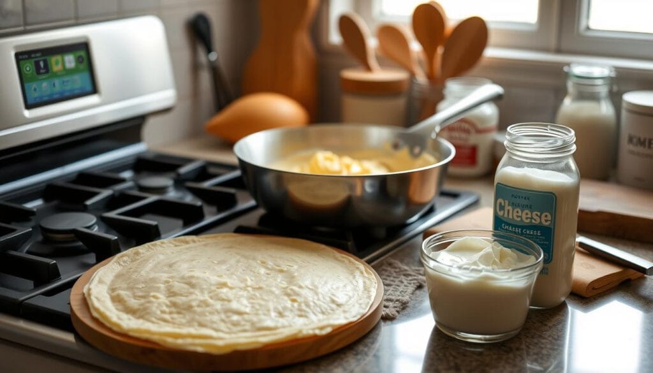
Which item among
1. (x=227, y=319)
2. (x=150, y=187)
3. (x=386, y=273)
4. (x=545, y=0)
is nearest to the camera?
(x=227, y=319)

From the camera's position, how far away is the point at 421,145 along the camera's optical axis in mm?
1268

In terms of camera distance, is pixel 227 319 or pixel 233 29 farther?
pixel 233 29

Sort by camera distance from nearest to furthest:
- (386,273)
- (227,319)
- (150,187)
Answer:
(227,319), (386,273), (150,187)

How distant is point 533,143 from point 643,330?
0.24 meters

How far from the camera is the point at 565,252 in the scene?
2.95 feet

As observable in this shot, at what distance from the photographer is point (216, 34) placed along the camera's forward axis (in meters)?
1.72

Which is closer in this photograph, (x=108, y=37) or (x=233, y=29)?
(x=108, y=37)

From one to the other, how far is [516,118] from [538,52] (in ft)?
0.47

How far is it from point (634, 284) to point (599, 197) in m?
0.27

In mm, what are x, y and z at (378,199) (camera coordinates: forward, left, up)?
(1065, -71, -18)

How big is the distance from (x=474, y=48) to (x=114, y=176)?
694 mm

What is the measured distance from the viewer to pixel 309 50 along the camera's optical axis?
1.70 meters

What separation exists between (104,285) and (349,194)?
34 cm

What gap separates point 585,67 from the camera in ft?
4.42

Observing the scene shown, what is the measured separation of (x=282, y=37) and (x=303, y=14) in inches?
2.7

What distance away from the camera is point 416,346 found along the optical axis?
2.72 ft

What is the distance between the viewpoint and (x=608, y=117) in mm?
1345

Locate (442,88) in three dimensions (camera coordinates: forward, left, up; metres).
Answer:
(1.50, -0.22, 0.19)

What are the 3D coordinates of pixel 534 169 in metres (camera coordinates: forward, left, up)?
(0.89, -0.24, 0.02)

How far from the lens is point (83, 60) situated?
1.32 m

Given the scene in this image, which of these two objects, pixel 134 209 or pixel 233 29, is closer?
pixel 134 209

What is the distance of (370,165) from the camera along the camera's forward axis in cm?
124
